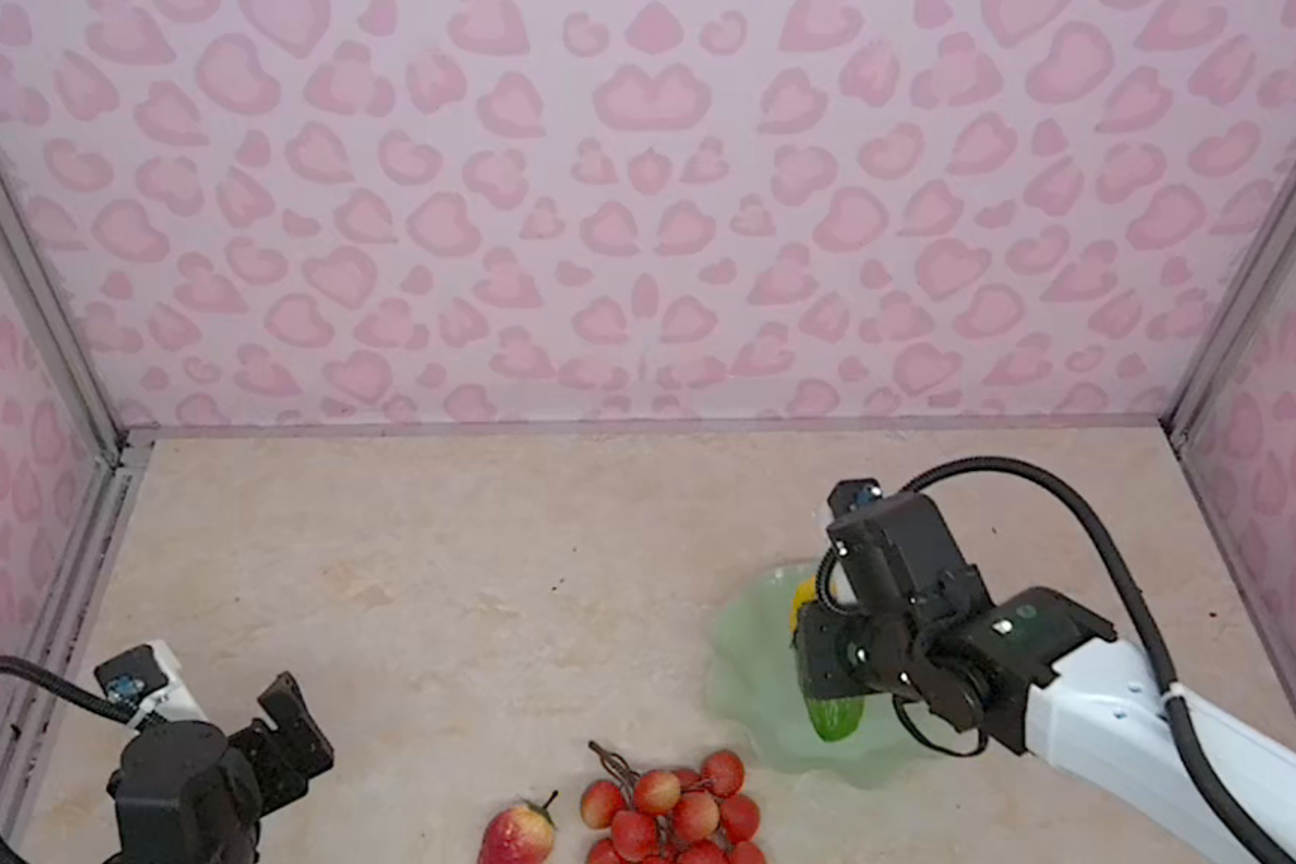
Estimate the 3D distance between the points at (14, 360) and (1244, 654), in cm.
121.7
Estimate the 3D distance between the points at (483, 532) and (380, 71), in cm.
44.4
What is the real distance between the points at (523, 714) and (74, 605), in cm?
47.7
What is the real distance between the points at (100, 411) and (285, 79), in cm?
45.5
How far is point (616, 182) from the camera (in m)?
1.047
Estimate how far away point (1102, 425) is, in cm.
126.3
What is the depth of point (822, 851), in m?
0.925
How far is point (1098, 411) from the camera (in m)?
1.266
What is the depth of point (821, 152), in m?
1.026
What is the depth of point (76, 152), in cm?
101.2
